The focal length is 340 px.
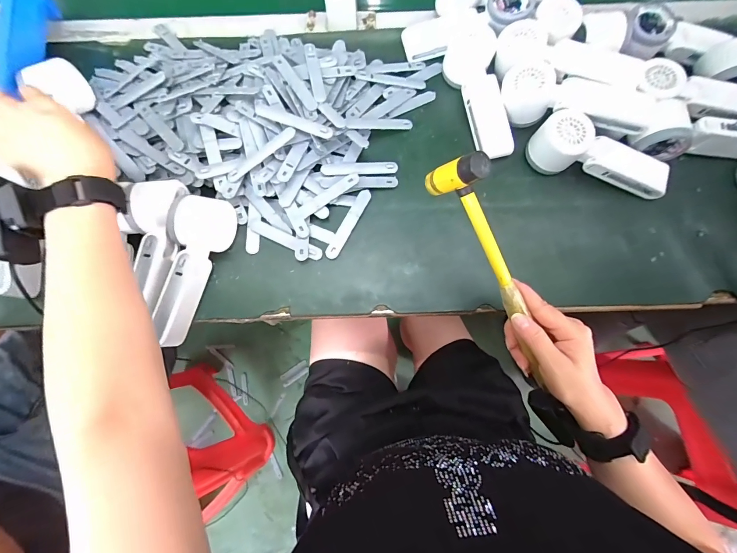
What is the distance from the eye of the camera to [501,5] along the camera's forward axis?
438 millimetres

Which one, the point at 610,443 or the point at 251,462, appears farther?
the point at 251,462

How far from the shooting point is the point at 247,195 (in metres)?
0.417

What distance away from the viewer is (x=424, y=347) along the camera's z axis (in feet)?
2.086

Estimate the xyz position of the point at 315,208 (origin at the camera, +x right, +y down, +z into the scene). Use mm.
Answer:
(-64, -81, 408)

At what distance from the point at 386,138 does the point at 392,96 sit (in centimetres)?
6.1

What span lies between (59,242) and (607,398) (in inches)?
19.81

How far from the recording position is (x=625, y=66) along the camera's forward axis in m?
0.429

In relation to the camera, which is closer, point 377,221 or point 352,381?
point 377,221

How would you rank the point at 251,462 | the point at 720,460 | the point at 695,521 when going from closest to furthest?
the point at 695,521
the point at 720,460
the point at 251,462

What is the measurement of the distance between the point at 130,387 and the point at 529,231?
1.436 ft

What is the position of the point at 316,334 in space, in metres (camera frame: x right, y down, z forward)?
(-0.087, 0.096, 0.569)

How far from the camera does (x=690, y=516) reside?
12.61 inches

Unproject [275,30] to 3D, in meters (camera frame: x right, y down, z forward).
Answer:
(-0.135, -0.358, 0.496)

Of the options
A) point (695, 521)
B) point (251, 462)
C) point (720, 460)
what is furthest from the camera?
point (251, 462)

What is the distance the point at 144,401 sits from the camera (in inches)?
10.45

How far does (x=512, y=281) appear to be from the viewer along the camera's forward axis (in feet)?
1.071

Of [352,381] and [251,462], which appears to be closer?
[352,381]

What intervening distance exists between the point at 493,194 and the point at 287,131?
0.873 ft

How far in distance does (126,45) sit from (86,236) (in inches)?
15.14

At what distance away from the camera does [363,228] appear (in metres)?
0.416

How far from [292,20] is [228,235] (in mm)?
352

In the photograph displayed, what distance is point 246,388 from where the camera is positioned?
108.3 centimetres
